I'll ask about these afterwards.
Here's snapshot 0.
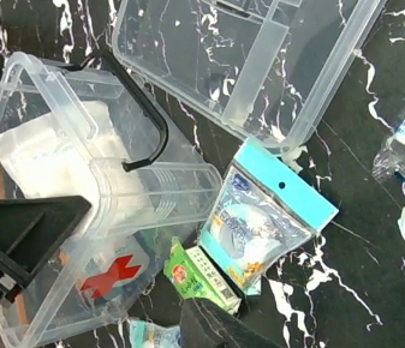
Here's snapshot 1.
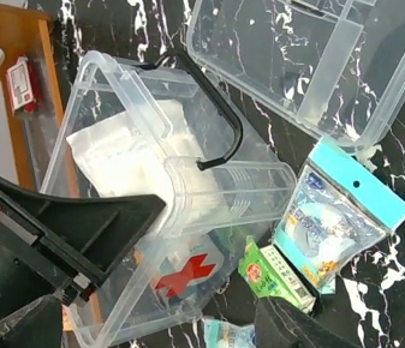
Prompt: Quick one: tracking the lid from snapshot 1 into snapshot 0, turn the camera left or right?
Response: left

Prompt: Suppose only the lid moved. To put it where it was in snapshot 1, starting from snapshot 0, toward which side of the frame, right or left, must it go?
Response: right

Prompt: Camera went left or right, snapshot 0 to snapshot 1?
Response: left

